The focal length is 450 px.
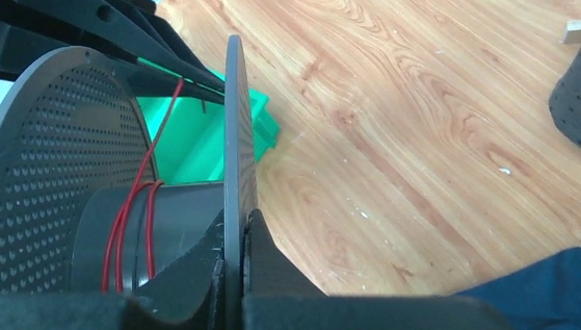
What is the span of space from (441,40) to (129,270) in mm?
509

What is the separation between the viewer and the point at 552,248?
0.44 meters

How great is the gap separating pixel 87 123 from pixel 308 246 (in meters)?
0.39

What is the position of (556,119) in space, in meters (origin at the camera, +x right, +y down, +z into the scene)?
(0.248, -0.043, 0.432)

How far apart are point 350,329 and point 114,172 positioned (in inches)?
6.58

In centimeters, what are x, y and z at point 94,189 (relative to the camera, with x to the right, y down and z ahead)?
(-7.4, 0.9, 16.4)

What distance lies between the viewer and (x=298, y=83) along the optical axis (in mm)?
603

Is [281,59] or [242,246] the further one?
[281,59]

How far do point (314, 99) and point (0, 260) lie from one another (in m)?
0.50

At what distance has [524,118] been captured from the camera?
0.49 m

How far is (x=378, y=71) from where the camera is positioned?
0.57 metres

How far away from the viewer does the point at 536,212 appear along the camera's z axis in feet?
1.50

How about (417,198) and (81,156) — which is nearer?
(81,156)

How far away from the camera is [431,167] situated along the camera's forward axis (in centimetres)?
50.7

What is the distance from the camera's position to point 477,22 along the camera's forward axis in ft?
1.80

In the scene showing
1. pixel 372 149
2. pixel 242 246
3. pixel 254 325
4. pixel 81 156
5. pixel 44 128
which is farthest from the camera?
pixel 372 149

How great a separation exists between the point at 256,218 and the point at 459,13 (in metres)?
0.52

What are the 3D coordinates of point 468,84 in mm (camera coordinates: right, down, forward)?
(204, -92, 526)

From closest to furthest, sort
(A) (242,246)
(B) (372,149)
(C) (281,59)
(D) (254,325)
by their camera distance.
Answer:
(D) (254,325) < (A) (242,246) < (B) (372,149) < (C) (281,59)

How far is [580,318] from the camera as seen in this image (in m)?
0.40

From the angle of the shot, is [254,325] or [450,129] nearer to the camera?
[254,325]

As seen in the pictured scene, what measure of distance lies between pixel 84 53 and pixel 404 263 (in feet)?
1.32

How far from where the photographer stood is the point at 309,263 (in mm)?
514
